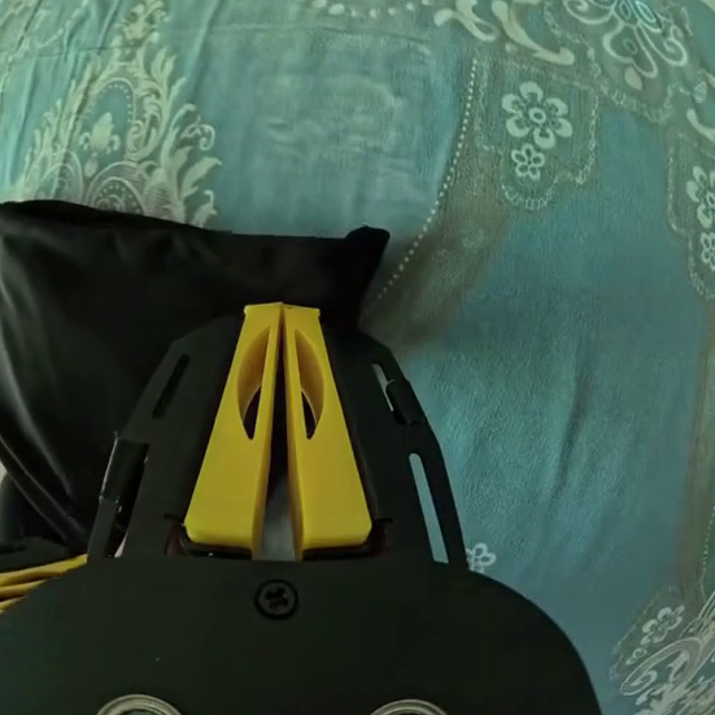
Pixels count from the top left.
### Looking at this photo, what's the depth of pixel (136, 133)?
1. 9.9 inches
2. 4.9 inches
1. 9.9 inches

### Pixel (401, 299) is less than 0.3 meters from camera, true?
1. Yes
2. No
1. Yes

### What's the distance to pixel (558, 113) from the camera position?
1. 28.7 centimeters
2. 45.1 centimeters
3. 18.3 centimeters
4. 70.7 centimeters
3. 18.3 centimeters

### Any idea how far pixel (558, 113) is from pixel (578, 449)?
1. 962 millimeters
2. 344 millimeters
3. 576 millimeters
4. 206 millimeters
4. 206 millimeters

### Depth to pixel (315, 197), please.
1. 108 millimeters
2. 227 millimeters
2. 227 millimeters

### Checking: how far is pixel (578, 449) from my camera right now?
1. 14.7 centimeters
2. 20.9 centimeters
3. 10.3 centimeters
2. 20.9 centimeters

